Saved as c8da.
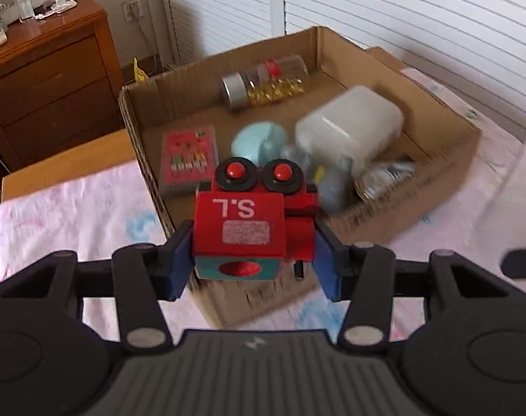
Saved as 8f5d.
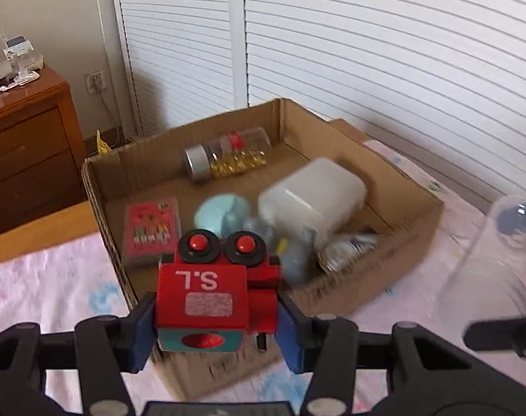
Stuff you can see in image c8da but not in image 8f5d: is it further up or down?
down
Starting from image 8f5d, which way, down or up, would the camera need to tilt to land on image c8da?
down
